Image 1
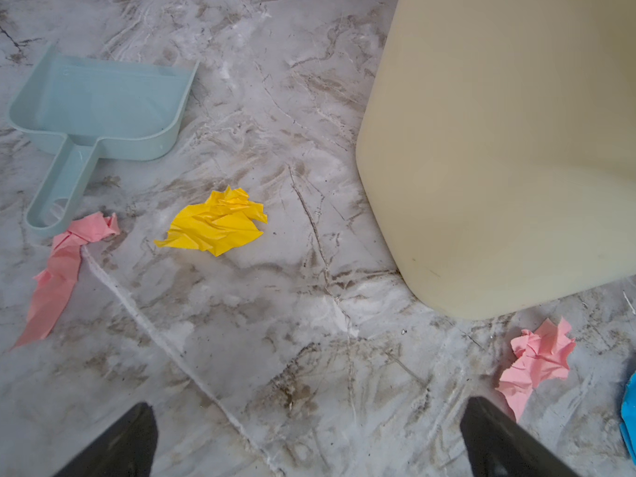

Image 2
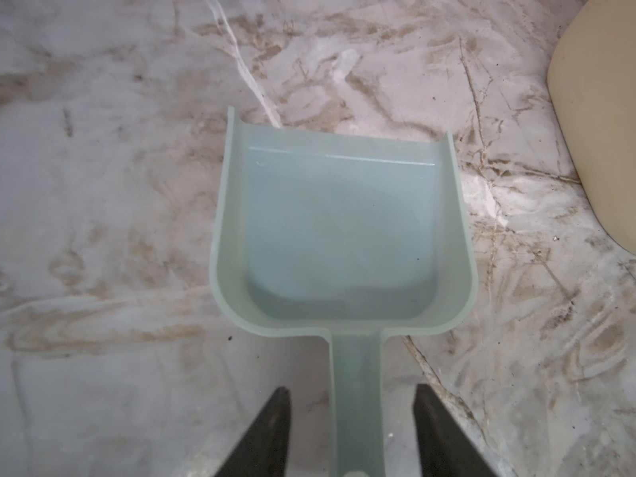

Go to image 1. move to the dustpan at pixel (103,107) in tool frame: left 17.2 centimetres, up 6.3 centimetres, forward 23.0 centimetres
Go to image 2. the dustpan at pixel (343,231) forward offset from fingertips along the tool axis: 7.6 centimetres
